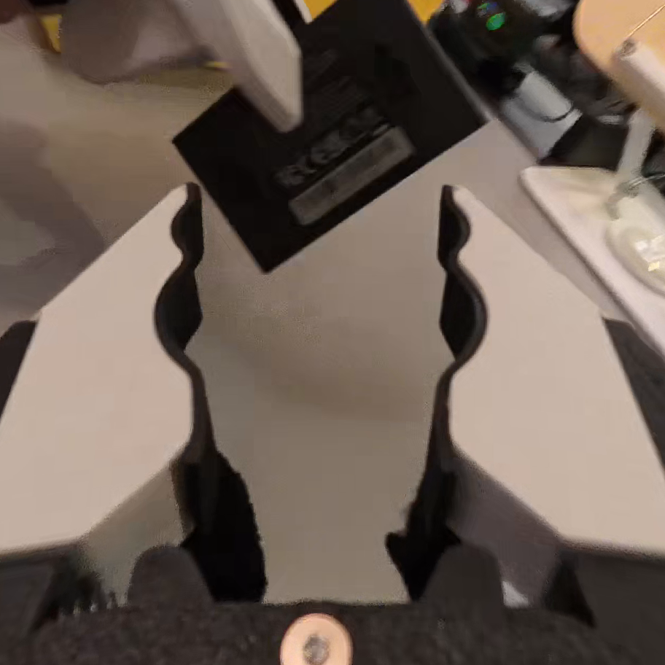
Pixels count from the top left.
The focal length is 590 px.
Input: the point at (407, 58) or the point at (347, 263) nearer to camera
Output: point at (407, 58)
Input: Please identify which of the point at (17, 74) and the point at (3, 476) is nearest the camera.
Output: point at (3, 476)
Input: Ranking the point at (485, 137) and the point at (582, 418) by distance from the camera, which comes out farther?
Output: point at (485, 137)
